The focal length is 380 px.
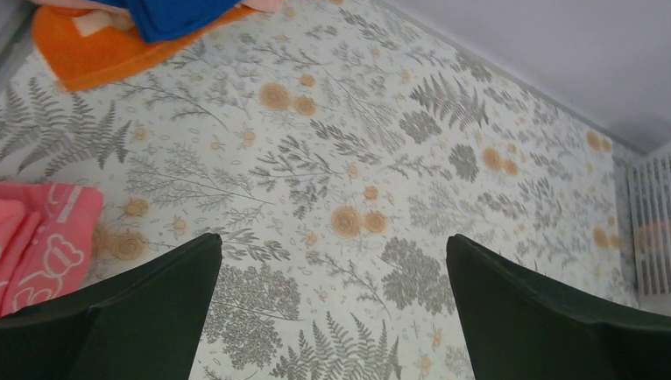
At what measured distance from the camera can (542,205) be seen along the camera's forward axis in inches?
24.55

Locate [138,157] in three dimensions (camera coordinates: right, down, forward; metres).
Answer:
(-0.206, -0.034, 0.396)

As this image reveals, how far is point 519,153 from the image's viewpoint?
63.6 centimetres

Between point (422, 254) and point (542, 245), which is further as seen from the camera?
point (542, 245)

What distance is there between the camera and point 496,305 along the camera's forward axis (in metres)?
0.103

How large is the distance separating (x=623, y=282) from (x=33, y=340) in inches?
32.36

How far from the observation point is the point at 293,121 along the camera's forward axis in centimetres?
48.1

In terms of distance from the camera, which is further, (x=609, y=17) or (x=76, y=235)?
(x=609, y=17)

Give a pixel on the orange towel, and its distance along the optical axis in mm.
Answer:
[98, 53], 395 mm

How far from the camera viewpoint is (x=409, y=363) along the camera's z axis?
449 mm

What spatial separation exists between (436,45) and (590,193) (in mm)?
393

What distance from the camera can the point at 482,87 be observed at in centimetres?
64.7

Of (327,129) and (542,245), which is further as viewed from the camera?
(542,245)

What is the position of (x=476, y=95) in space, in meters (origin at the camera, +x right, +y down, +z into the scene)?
(0.240, -0.160, 0.636)

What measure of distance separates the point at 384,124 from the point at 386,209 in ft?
0.413

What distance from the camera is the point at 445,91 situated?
0.607 m

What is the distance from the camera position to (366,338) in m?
0.437

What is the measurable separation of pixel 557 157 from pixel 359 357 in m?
0.516
